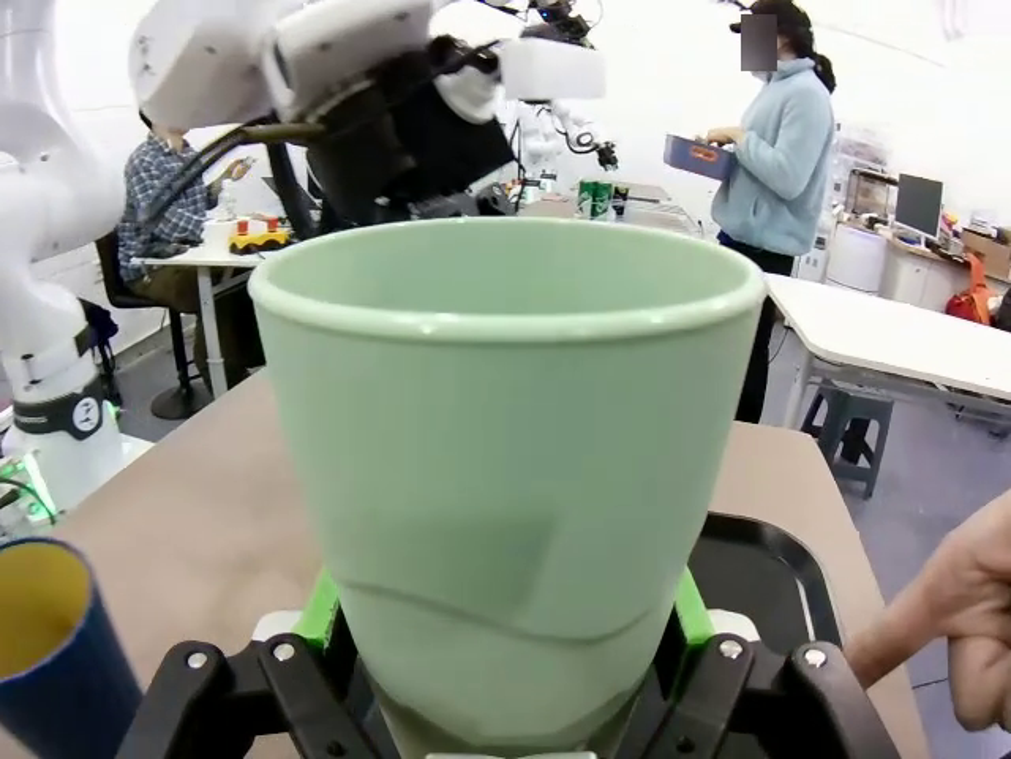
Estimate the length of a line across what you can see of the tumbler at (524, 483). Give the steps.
Real size ≈ 5.8 cm
Opposite edges: (307, 494), (717, 474)
Size in pixels = √((717 − 307)² + (494 − 474)²) = 410 px
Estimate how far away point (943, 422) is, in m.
2.673
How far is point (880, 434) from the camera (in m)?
1.897
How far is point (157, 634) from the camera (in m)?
0.265
